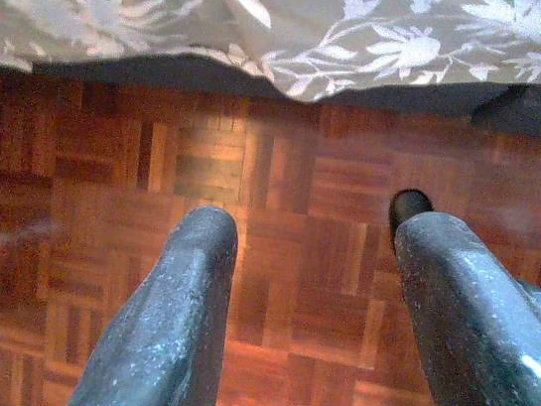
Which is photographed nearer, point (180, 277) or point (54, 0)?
point (180, 277)

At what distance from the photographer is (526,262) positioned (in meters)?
0.65

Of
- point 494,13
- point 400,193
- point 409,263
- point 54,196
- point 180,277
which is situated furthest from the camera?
point 54,196

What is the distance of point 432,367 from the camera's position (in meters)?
0.08

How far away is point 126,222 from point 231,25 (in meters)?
0.51

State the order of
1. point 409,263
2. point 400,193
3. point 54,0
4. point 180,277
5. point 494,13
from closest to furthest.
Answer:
point 180,277 → point 409,263 → point 494,13 → point 54,0 → point 400,193

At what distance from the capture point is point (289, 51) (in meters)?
0.37

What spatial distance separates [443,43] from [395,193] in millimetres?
353

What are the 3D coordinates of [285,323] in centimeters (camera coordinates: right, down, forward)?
(2.6, 22.1, 73.7)

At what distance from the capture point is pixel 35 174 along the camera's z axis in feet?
2.64

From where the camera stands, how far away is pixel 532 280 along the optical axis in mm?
650

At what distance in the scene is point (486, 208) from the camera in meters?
0.66

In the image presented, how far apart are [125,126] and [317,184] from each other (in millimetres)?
371

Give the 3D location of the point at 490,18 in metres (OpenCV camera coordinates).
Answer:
(0.175, -0.147, 0.313)

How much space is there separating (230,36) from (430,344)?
36.7 centimetres

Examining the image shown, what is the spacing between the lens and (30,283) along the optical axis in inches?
32.69

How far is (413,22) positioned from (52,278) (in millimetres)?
800

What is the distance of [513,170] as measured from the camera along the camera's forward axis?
2.103 ft

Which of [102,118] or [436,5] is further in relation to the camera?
[102,118]

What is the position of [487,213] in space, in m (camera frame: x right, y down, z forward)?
(0.361, 0.018, 0.655)

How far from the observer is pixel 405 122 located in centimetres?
66.6

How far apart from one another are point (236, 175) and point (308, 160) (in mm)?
131
